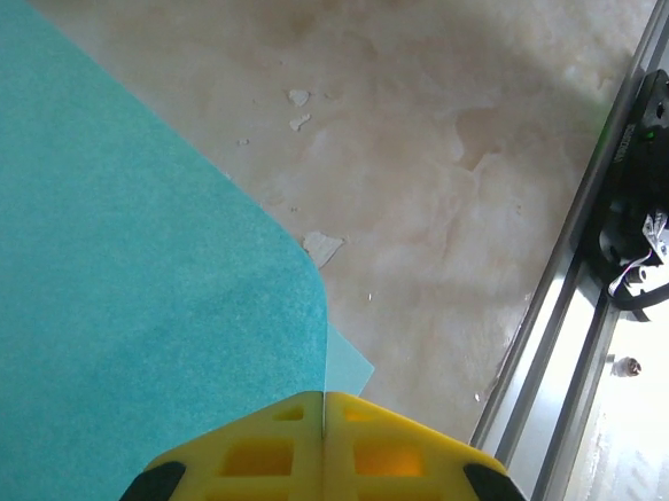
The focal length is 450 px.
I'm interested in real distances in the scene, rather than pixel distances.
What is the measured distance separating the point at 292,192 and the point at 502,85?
0.150 meters

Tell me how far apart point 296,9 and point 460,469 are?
173mm

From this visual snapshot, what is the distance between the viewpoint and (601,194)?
0.903ft

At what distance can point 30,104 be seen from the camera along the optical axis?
120 mm

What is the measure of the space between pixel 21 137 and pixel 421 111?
155 millimetres

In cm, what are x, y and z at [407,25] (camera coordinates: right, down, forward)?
(3.4, -10.5, 21.1)

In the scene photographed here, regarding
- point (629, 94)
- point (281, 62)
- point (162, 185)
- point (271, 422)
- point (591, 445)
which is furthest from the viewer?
point (629, 94)

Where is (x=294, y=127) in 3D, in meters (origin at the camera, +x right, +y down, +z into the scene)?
(-0.015, -0.045, 0.167)

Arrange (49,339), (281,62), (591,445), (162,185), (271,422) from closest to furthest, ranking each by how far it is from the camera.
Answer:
(271,422)
(49,339)
(162,185)
(281,62)
(591,445)

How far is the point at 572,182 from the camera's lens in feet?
0.872

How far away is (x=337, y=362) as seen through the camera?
0.521 feet

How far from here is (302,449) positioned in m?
0.068

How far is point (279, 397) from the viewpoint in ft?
0.463

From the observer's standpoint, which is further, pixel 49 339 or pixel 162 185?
pixel 162 185

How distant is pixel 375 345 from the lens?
0.555 ft

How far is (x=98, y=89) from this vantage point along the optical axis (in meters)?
0.130

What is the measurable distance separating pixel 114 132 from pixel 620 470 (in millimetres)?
286

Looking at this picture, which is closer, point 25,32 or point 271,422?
point 271,422

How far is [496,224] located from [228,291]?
14.0cm

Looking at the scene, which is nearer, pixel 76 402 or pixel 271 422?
pixel 271 422

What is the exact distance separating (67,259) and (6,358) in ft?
0.091

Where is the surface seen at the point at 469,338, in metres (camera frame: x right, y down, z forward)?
(0.059, 0.038, 0.197)

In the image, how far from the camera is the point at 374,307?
17.2 centimetres
